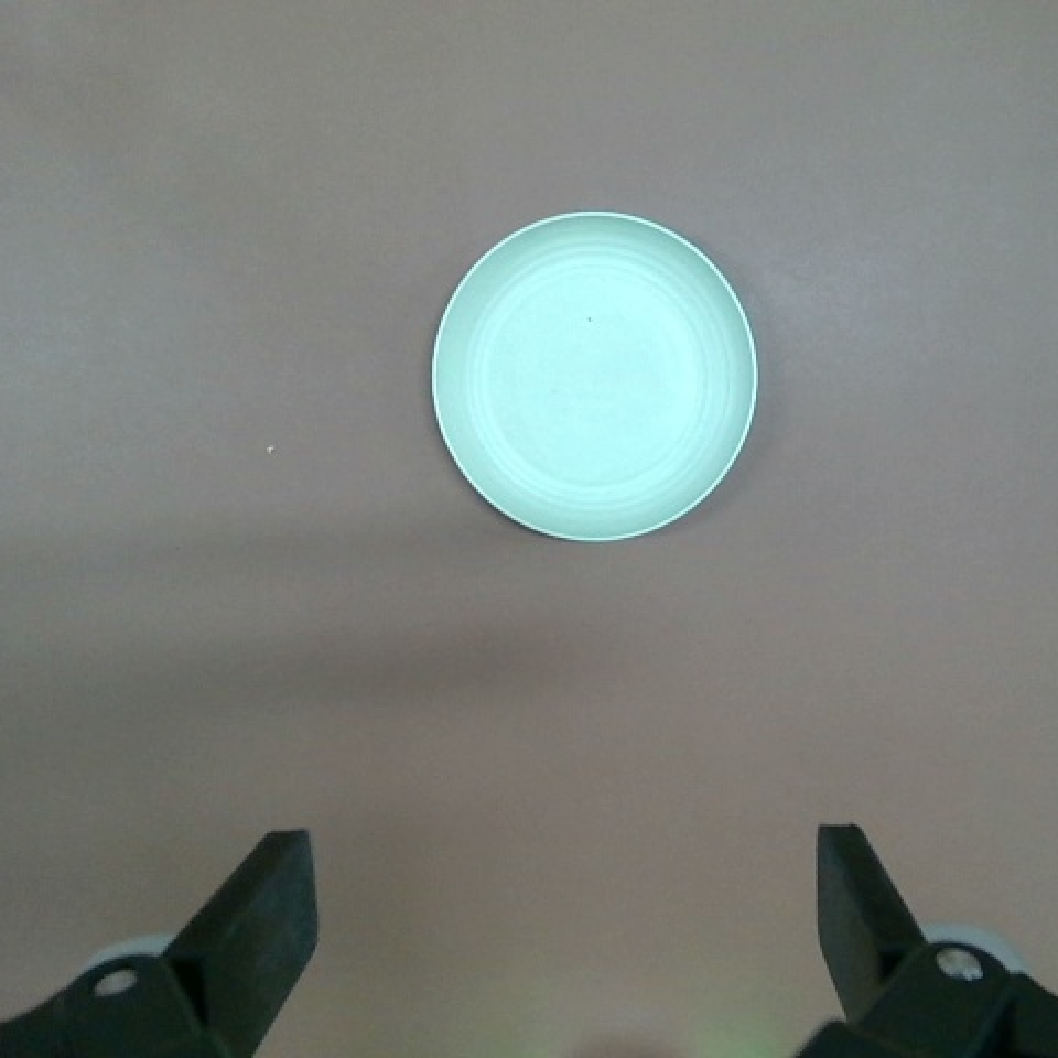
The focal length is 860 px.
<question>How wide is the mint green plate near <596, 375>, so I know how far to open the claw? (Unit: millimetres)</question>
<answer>Maybe 226 millimetres.</answer>
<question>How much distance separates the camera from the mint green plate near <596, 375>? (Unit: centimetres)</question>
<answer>Approximately 61.1 centimetres.</answer>
